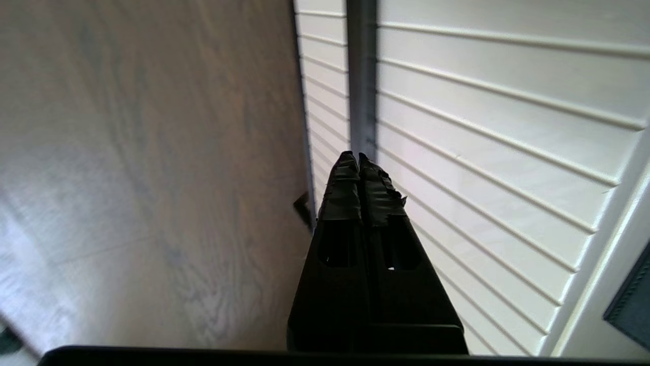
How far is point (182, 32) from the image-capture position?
409mm

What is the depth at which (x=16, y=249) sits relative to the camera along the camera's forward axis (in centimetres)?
42.6

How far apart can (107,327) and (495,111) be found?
64.6 centimetres

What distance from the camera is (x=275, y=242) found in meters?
0.616

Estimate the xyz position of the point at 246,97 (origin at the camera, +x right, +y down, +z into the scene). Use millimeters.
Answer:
(-118, -127, 477)

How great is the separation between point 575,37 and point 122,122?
470 mm

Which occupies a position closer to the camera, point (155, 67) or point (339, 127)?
point (339, 127)

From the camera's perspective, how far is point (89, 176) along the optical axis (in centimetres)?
43.0

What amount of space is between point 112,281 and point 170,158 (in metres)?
0.223

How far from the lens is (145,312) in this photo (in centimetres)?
55.7

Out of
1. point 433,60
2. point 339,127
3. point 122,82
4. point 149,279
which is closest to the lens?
point 433,60

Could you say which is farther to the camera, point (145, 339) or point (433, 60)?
point (145, 339)

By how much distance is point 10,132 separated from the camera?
37.4cm

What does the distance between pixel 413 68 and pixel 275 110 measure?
0.335 m

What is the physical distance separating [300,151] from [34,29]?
359mm

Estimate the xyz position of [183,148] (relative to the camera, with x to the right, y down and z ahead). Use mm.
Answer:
(-207, -52, 469)

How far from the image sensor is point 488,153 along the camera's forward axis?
17.3cm

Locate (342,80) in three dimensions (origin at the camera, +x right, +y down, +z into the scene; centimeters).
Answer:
(1.4, -9.2, 28.9)

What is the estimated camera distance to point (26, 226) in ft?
1.380

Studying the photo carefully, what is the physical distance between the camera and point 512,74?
14.7 cm

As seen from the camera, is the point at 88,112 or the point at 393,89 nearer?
the point at 393,89

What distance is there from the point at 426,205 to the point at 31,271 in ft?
1.757

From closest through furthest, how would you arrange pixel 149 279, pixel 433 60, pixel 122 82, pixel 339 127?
1. pixel 433 60
2. pixel 339 127
3. pixel 122 82
4. pixel 149 279
